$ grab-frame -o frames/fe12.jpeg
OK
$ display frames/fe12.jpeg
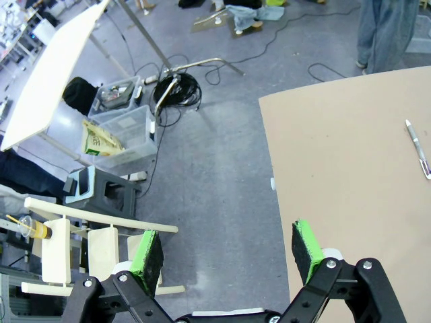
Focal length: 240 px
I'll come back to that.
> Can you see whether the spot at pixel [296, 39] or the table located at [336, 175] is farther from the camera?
The spot at pixel [296, 39]
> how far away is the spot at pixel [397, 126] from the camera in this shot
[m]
About 0.43 meters
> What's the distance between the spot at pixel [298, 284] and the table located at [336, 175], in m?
About 0.22 meters
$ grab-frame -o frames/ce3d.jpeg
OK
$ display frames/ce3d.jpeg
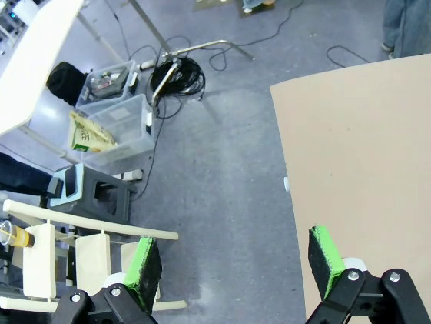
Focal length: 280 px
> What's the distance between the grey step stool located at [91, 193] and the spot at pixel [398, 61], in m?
About 1.44 meters
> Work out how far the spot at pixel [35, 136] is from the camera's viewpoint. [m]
About 1.20 meters
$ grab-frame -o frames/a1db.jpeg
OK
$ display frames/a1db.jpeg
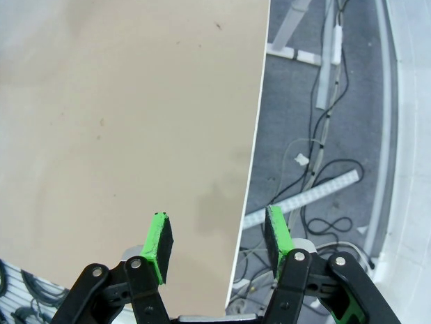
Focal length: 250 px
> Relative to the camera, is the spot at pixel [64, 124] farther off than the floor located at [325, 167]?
No
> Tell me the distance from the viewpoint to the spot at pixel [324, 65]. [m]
About 1.24 meters
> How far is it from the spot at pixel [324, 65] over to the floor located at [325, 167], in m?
About 0.56 meters
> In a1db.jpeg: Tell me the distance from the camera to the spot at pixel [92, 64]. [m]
About 0.35 meters
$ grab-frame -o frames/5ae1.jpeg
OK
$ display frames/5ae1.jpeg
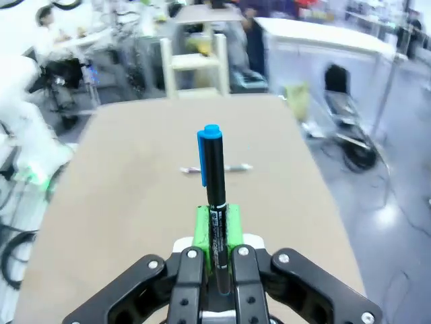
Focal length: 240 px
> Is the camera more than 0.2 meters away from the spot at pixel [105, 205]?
Yes
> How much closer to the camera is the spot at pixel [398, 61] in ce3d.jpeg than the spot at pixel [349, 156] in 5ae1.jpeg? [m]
1.32 meters
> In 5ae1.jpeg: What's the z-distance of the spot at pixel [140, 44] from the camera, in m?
About 2.05 meters
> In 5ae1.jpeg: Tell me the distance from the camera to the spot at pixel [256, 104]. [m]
About 0.70 meters
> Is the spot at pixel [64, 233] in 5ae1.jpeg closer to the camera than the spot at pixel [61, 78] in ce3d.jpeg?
Yes
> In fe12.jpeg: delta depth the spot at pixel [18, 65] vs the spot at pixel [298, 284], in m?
About 4.04 meters
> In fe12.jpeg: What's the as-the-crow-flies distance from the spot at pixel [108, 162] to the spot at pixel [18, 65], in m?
About 5.57 meters
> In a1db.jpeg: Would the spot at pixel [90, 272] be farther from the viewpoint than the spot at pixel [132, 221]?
No
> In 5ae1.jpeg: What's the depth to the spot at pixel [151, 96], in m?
About 2.53 meters
